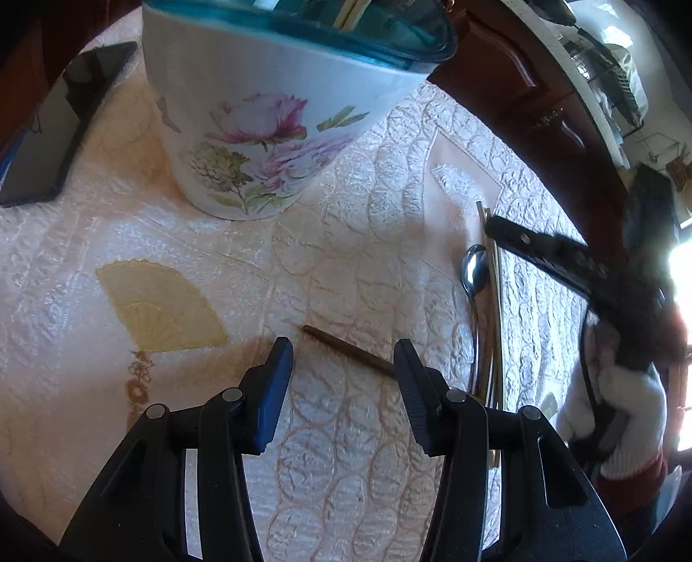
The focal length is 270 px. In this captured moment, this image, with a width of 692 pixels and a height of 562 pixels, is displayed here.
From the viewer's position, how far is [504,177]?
250 millimetres

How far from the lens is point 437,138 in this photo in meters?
0.219

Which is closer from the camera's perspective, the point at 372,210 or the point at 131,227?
the point at 131,227

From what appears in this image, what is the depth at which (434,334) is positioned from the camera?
182 millimetres

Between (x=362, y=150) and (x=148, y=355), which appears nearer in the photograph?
(x=148, y=355)

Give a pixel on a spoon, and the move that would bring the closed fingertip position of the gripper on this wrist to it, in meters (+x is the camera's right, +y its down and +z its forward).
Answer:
(474, 267), offset (0.113, -0.048, 0.079)

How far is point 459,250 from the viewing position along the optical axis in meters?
0.219

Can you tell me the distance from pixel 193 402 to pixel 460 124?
1.042 feet

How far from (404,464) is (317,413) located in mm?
75

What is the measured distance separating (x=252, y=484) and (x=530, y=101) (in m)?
0.877

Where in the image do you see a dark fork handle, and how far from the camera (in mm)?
[346, 348], 152 mm

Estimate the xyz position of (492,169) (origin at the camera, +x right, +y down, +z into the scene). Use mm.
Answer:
(167, -127, 243)

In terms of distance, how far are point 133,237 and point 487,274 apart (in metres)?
0.269

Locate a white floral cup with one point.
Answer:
(268, 129)

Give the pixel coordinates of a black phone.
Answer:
(52, 142)

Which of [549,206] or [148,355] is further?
[549,206]

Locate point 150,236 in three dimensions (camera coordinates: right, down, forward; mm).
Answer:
(-105, -26, 117)

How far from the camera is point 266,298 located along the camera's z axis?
141mm

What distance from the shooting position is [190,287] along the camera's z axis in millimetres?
123

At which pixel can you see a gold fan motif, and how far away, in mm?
(160, 311), 113 mm

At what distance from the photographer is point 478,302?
21.0 centimetres

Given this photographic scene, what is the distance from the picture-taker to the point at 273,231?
0.499ft
